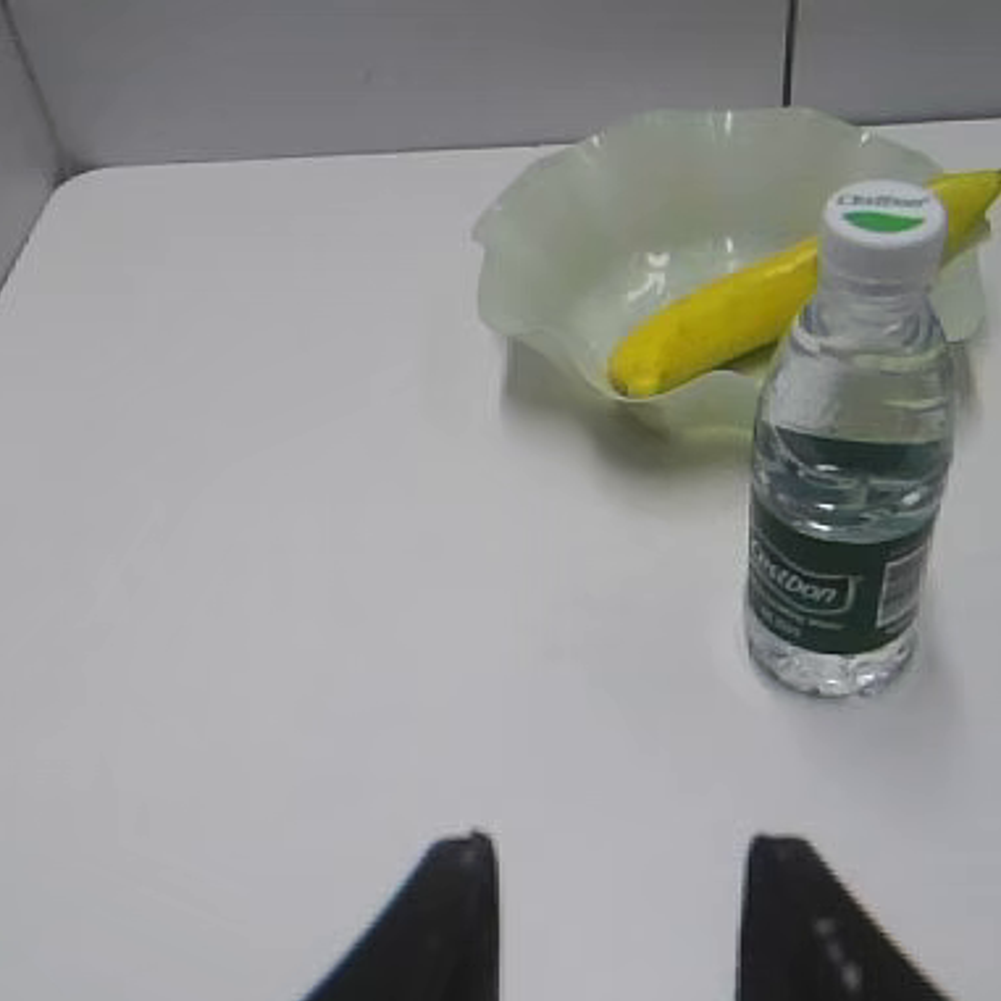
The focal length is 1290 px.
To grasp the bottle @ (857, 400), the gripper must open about 0.054 m.
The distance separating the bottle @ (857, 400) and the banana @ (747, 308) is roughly 0.199 m.
